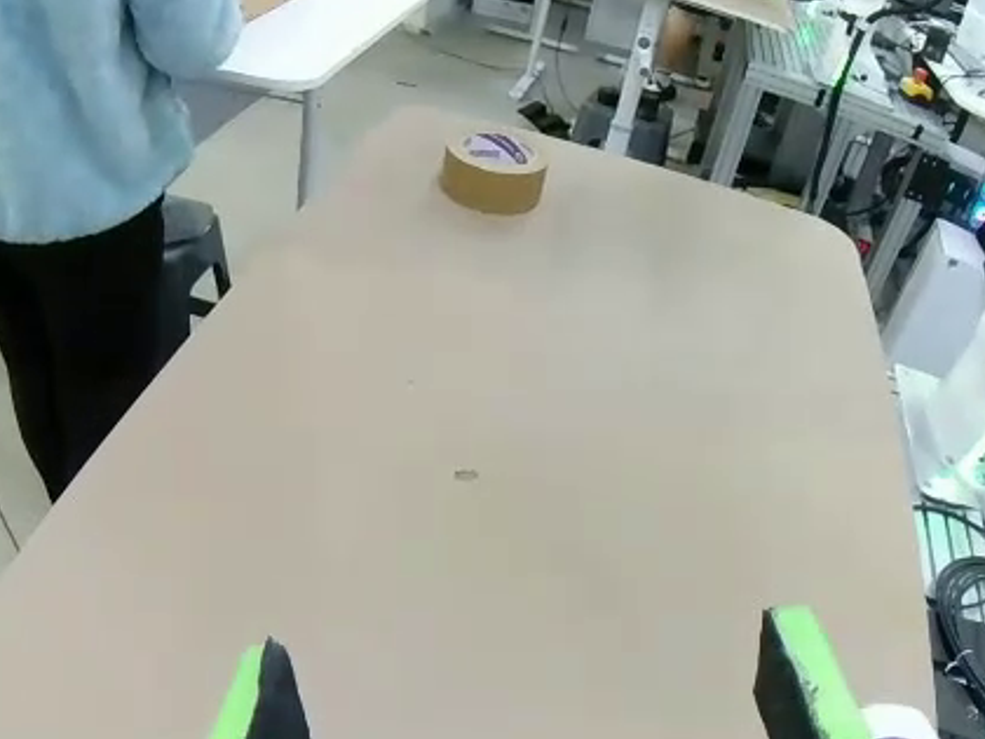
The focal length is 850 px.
Operator: Does the roll surpass 0.2 m in width?
1. No
2. Yes
Robot: 1
